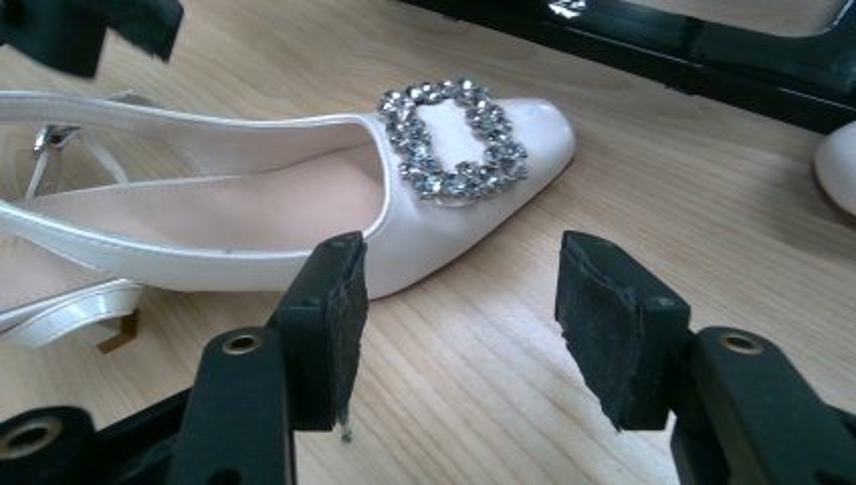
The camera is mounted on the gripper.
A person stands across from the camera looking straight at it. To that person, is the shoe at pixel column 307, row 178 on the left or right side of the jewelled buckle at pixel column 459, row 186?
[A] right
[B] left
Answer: A
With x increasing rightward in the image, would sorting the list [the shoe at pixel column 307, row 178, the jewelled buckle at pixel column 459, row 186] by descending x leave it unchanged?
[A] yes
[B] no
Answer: B
